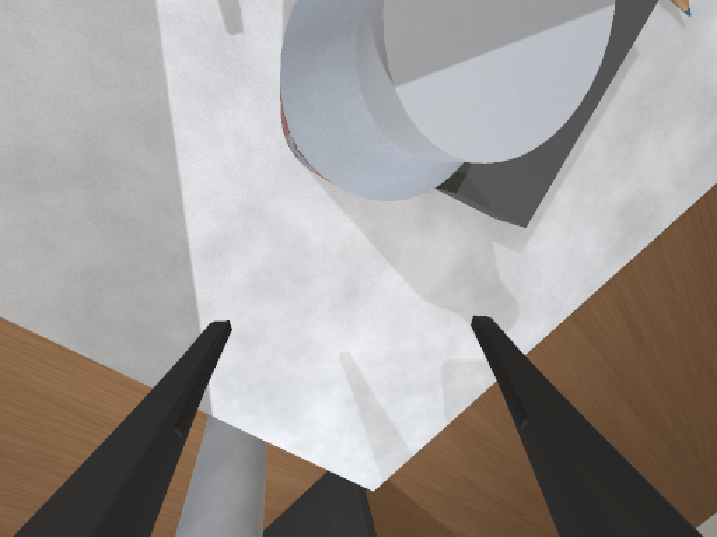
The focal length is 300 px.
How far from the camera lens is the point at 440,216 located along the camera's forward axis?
0.177 m

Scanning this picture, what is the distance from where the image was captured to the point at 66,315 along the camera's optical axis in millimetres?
149

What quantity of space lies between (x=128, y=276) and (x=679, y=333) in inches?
90.65

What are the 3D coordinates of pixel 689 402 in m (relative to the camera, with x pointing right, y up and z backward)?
(2.038, -0.823, -1.837)

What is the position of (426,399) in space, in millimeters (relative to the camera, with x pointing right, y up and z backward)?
(52, -100, -229)

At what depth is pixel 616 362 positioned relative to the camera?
1.520 metres

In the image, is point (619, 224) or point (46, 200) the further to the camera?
point (619, 224)

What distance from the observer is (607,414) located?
1670 mm

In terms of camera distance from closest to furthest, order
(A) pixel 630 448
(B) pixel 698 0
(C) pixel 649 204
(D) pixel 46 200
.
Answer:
(D) pixel 46 200 → (B) pixel 698 0 → (C) pixel 649 204 → (A) pixel 630 448

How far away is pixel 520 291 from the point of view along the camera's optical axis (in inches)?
8.37

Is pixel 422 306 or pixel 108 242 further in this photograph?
pixel 422 306

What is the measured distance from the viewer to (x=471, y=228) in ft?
0.607

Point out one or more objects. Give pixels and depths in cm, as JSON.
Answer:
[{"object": "bottle", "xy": [432, 84], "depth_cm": 3.5}]

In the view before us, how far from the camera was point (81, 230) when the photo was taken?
0.451 ft

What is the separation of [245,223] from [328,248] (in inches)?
1.78

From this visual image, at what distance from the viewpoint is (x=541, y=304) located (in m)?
0.222

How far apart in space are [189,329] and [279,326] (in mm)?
48

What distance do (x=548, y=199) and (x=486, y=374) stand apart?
5.37 inches
